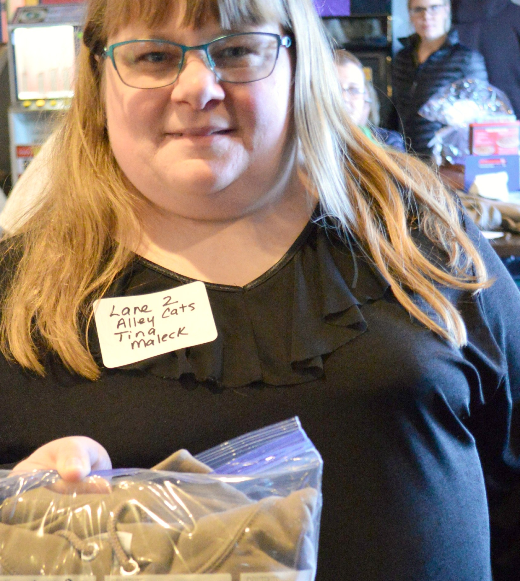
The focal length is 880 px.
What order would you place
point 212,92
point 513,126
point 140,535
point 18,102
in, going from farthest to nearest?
point 18,102, point 513,126, point 212,92, point 140,535

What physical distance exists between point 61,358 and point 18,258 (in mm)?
187

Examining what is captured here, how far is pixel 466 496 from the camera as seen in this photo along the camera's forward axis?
3.30 ft

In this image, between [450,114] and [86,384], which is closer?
[86,384]

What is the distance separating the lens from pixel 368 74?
6.04 metres

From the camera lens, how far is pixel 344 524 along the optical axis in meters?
0.94

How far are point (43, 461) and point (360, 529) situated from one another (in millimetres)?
346

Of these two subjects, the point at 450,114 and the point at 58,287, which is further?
the point at 450,114

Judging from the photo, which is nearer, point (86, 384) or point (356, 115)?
point (86, 384)

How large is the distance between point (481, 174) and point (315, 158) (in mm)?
2715

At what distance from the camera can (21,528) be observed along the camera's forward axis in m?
0.74

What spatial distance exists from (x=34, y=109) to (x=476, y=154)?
2518 mm

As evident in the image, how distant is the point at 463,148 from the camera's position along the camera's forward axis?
420 cm

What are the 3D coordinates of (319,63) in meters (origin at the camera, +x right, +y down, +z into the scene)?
(0.07, -0.27, 1.06)

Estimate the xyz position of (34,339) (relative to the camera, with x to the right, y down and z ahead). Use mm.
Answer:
(-262, 57, 1009)

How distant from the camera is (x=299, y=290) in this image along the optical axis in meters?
1.01

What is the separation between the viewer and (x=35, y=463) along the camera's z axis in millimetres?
832

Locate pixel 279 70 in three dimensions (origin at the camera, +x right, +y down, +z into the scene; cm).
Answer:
(2, -24, 100)

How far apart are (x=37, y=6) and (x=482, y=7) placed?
277cm

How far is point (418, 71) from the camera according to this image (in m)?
5.33

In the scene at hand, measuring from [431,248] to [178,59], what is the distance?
0.38 metres

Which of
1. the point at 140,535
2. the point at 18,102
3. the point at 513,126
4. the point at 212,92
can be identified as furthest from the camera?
the point at 18,102

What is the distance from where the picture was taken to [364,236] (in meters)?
1.06
